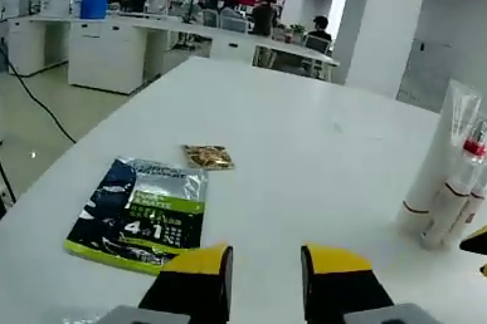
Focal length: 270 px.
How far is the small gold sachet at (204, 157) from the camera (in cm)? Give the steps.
Physical size: about 6.3 cm
Edge pixels: (185, 157), (230, 157)
Size in the image = 230 - 185 = 45 px
Depth = focal length * physical size / size in the image = 270 * 6.3 / 45 = 37.8 cm
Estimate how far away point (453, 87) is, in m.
0.22
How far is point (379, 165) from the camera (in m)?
0.44
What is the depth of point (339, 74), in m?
2.92
